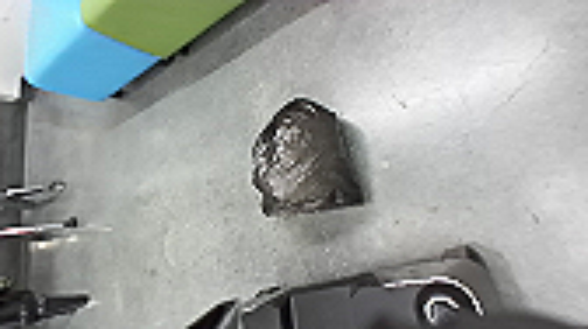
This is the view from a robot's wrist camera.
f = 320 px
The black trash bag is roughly 262 millimetres across.
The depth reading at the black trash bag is 837 millimetres.
